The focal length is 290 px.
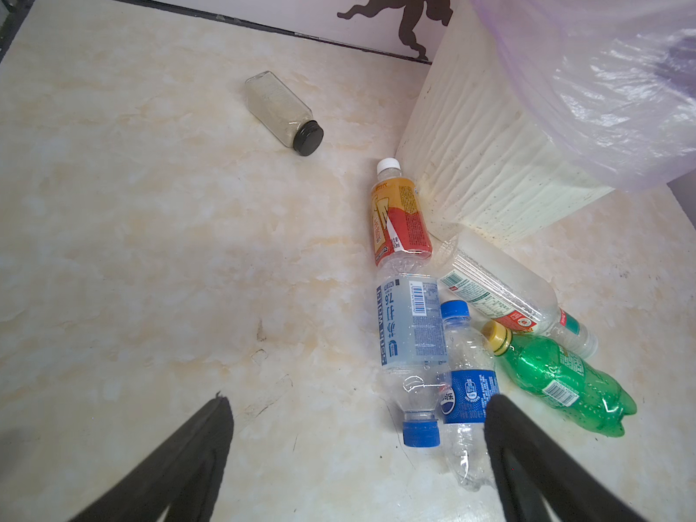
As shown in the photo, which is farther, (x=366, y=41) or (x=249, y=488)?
(x=366, y=41)

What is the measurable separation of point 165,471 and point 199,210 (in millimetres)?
291

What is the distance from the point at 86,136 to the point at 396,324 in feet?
1.253

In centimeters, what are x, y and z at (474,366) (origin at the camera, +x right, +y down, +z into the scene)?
(11.8, 9.1, 27.2)

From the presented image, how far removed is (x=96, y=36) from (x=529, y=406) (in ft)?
2.232

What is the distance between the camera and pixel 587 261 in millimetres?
430

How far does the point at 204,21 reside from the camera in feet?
1.434

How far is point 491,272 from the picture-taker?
0.308 meters

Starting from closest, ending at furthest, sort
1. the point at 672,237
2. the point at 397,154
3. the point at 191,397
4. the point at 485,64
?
the point at 485,64 → the point at 191,397 → the point at 397,154 → the point at 672,237

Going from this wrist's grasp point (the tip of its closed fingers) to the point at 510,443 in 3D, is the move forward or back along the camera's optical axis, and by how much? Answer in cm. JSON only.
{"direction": "back", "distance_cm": 1.8}

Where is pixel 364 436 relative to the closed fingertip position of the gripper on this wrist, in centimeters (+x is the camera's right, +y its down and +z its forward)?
(1.4, 10.6, 18.0)

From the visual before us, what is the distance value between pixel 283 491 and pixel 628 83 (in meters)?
0.360

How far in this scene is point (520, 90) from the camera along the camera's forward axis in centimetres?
20.2

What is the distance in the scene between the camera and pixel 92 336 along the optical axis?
257 millimetres

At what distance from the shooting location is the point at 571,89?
0.576 ft

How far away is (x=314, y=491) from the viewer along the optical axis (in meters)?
0.253

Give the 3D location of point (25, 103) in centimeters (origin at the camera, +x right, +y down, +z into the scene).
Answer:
(-35.1, -16.0, 32.0)

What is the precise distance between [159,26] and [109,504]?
0.546 meters

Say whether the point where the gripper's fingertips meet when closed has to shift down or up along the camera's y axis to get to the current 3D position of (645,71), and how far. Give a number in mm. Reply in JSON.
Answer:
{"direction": "up", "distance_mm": 148}

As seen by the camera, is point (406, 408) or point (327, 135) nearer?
point (406, 408)

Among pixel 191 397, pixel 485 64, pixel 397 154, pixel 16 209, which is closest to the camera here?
pixel 485 64

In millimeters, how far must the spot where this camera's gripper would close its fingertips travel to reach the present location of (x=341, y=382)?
203

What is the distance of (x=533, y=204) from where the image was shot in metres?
0.276

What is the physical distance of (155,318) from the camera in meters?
0.273

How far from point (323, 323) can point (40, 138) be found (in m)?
0.349

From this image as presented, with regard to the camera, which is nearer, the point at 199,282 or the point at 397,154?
the point at 199,282

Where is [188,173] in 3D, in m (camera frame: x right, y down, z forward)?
(-0.182, -0.094, 0.334)
